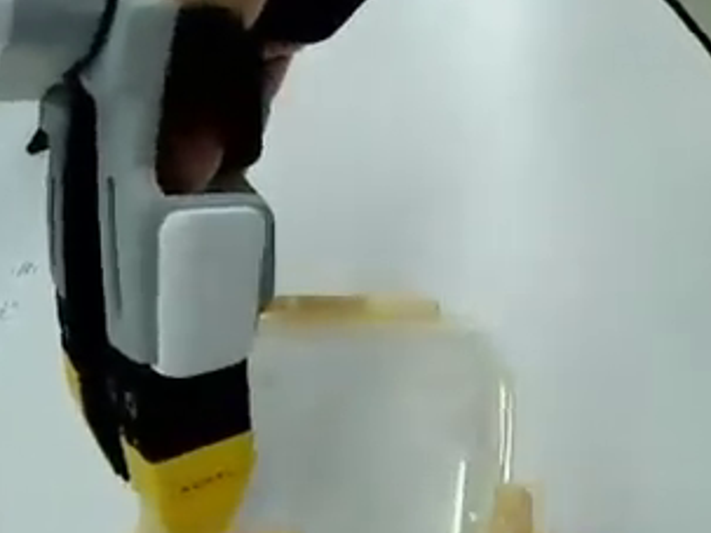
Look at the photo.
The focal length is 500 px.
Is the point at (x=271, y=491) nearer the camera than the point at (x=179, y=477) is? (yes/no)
no

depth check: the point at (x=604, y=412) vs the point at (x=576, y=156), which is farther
the point at (x=576, y=156)

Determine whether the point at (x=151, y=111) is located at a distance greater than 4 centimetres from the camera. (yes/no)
yes

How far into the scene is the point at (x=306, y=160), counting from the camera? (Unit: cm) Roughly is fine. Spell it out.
thirty-four centimetres

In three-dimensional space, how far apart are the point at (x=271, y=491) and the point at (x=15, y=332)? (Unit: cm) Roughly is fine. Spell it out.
twenty-seven centimetres

